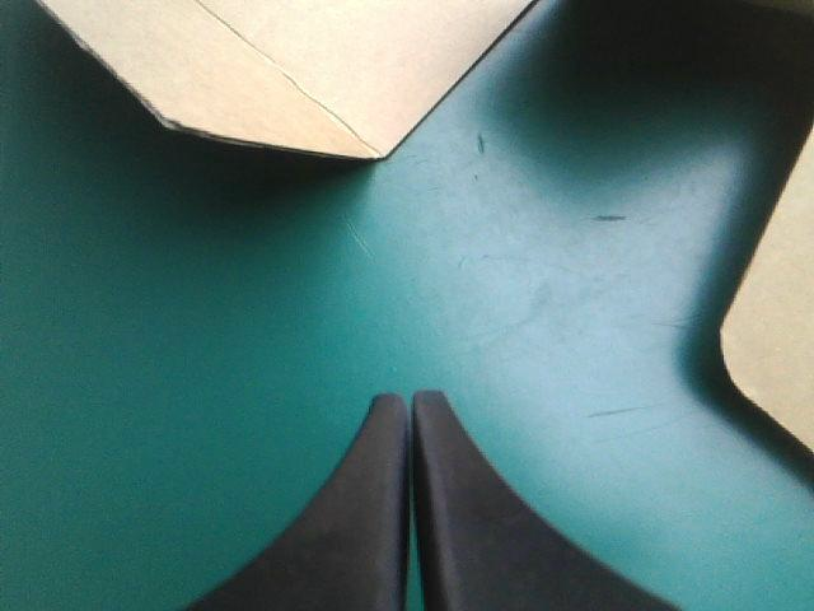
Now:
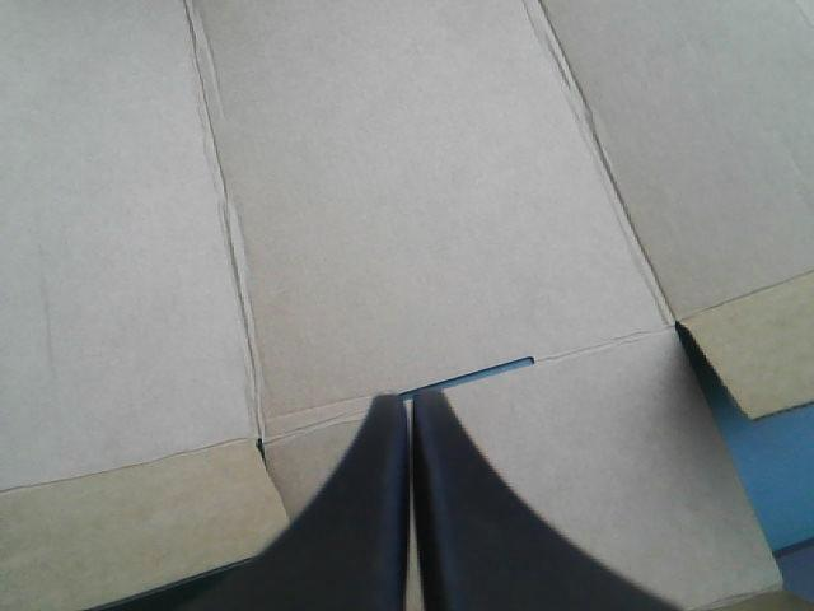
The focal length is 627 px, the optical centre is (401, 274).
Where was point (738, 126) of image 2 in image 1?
out of view
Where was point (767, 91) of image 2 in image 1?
out of view
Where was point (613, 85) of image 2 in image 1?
out of view
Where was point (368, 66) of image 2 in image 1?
out of view
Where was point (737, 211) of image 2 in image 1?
out of view
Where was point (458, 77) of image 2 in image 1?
out of view
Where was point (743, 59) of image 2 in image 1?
out of view
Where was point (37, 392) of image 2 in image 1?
out of view
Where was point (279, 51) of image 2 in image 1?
out of view
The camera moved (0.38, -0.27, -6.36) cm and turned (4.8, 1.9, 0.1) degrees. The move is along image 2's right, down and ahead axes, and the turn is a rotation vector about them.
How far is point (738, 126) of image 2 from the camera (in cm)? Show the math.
Match in image 1: out of view, so can't triangulate
Depth by eye ~ 28.1 cm
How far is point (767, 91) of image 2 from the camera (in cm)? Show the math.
Match in image 1: out of view, so can't triangulate
Depth by eye ~ 28.5 cm
